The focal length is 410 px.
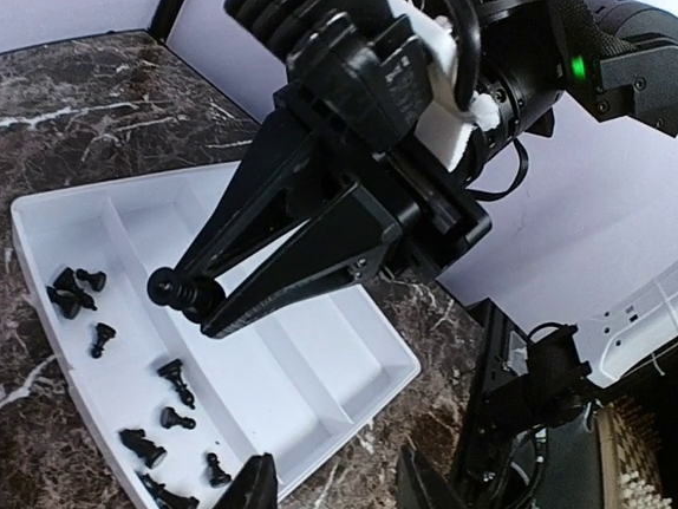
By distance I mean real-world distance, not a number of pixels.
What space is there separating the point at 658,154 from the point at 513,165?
0.217 meters

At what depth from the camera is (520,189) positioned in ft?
1.727

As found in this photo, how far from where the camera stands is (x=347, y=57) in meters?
0.061

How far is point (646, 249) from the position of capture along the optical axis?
479mm

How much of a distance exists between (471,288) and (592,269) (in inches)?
7.71

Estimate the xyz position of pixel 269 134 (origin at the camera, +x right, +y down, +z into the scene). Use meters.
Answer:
(-0.025, -0.043, 0.140)

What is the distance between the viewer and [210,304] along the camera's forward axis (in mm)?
147

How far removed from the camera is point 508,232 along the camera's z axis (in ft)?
1.834

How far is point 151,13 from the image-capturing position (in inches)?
22.07

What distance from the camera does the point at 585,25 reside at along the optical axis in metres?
0.134

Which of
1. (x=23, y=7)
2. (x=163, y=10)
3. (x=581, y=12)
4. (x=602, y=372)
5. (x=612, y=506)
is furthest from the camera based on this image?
(x=163, y=10)

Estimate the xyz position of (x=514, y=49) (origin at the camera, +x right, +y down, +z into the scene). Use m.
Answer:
(0.081, -0.094, 0.158)

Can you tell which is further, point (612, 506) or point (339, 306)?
point (612, 506)

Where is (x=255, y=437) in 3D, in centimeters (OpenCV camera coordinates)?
(-6.1, 13.5, 27.5)

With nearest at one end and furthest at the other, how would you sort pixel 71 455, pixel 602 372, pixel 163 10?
pixel 71 455, pixel 602 372, pixel 163 10

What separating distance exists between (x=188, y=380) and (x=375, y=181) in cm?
21.5

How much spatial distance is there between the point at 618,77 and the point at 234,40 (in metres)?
0.585

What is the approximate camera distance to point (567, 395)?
0.338 metres

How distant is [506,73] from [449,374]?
37.2cm

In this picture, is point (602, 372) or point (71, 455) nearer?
point (71, 455)

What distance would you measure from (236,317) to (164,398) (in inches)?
6.37

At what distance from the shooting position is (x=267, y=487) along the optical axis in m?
0.076

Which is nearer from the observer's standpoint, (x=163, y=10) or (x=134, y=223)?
(x=134, y=223)
